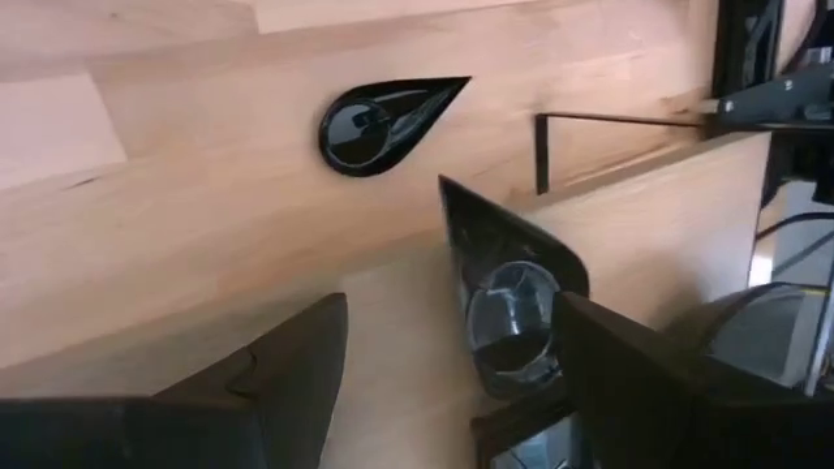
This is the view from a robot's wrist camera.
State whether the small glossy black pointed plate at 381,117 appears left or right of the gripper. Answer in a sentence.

Relative to the end effector, the small glossy black pointed plate at 381,117 falls on the left.

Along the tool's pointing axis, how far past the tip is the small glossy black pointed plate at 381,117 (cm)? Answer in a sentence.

The along-axis distance from the fingertips to the small glossy black pointed plate at 381,117 works out to 16.1 centimetres.

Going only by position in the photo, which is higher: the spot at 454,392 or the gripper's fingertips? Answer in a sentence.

In the photo, the gripper's fingertips appear higher than the spot at 454,392.

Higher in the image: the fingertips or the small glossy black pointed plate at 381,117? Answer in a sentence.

In the image, the small glossy black pointed plate at 381,117 appears higher than the fingertips.

